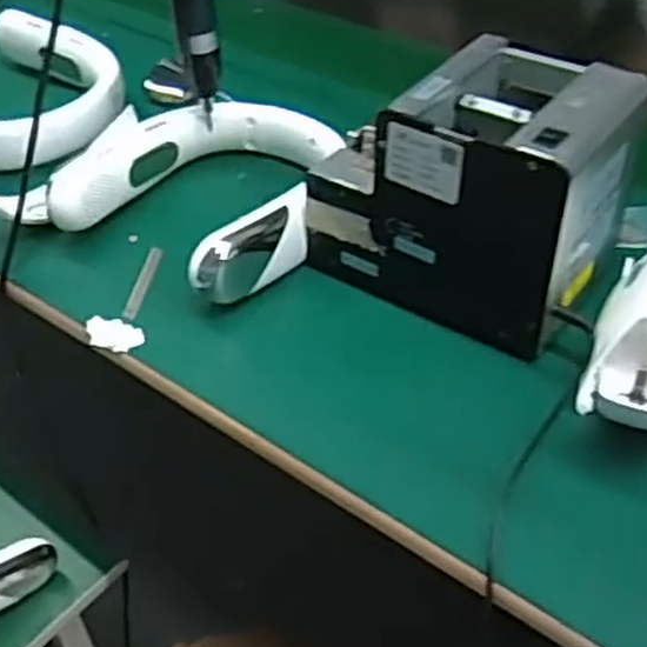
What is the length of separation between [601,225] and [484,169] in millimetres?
111

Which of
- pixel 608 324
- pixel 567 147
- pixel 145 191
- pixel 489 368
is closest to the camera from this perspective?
pixel 567 147

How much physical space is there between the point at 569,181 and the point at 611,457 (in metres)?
0.175

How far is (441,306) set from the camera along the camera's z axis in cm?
58.8

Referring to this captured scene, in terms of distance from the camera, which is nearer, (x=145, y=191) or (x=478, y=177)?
(x=478, y=177)

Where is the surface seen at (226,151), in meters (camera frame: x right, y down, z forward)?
(-0.083, -0.147, 0.747)

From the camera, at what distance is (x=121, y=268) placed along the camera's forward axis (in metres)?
0.669

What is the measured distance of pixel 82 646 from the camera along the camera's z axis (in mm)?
824

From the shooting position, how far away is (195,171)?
0.738m

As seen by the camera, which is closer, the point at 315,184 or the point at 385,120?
the point at 385,120

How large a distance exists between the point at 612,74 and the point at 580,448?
0.232 metres

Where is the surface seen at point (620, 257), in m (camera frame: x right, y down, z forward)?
(0.209, -0.047, 0.621)

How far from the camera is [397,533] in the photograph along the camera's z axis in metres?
0.485

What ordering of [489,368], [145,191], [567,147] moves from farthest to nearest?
1. [145,191]
2. [489,368]
3. [567,147]

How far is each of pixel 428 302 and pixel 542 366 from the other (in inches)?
3.37

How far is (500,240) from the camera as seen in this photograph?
1.737 feet

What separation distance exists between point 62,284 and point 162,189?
0.122 meters

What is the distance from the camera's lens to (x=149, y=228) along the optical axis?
688mm

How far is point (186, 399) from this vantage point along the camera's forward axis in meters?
0.556

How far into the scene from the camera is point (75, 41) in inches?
32.93

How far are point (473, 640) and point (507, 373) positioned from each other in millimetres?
454

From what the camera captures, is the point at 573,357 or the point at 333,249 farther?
the point at 333,249

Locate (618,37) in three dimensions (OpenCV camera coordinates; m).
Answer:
(0.663, -0.645, 1.996)
